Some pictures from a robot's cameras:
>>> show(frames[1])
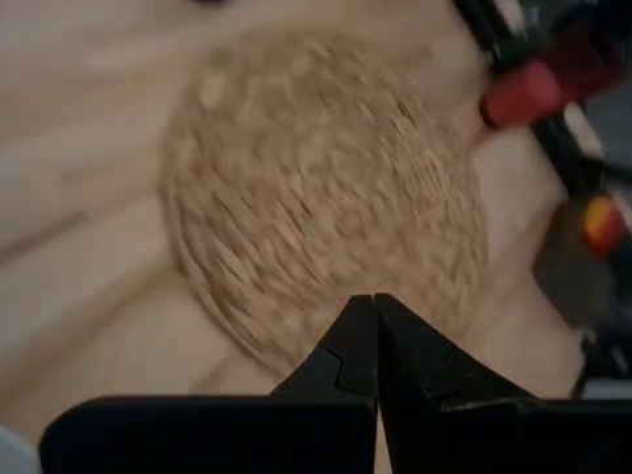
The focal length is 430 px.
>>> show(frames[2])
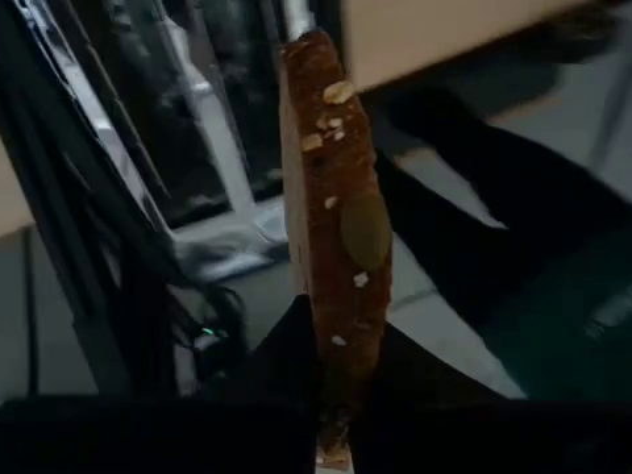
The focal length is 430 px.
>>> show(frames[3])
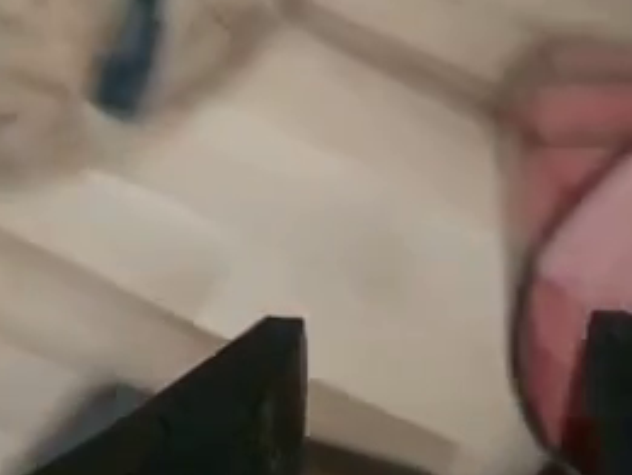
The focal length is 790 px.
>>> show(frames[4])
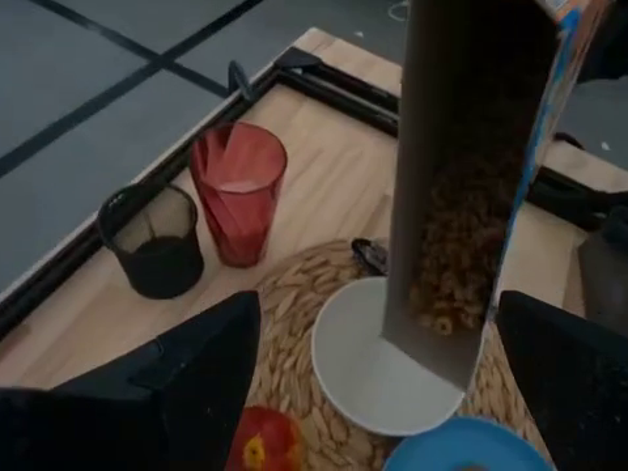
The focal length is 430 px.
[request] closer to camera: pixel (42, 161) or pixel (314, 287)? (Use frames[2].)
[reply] pixel (314, 287)
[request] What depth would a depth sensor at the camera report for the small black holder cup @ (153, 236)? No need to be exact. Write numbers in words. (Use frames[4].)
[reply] fifty centimetres
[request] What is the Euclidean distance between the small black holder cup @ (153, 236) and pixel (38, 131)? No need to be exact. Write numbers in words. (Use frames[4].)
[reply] one hundred fifty-nine centimetres
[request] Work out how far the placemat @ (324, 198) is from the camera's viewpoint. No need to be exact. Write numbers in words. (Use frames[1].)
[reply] forty centimetres
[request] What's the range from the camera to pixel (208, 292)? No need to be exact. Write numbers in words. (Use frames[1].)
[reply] thirty-three centimetres
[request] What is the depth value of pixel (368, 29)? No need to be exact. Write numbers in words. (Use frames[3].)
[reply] twenty-seven centimetres
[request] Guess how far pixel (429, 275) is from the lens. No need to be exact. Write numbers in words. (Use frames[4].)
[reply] twenty centimetres
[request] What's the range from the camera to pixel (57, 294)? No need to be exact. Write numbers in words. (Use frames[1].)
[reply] twenty-nine centimetres
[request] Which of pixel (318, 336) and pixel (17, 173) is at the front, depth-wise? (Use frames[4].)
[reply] pixel (318, 336)
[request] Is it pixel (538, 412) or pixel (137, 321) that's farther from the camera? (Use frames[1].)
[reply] pixel (137, 321)
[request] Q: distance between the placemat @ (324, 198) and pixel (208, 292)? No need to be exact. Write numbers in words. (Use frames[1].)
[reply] fourteen centimetres
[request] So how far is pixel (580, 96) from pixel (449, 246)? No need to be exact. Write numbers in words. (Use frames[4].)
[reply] two hundred seventy-one centimetres
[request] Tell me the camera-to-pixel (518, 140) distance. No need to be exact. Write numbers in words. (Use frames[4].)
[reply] fourteen centimetres
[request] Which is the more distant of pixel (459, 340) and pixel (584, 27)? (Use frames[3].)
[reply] pixel (459, 340)
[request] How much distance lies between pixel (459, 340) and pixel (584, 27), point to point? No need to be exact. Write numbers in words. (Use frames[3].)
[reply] thirteen centimetres
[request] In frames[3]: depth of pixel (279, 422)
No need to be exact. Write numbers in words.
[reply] nine centimetres
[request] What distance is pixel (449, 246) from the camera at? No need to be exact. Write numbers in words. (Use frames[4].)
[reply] eighteen centimetres
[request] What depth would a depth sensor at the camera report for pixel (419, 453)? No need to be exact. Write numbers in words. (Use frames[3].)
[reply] thirty-four centimetres
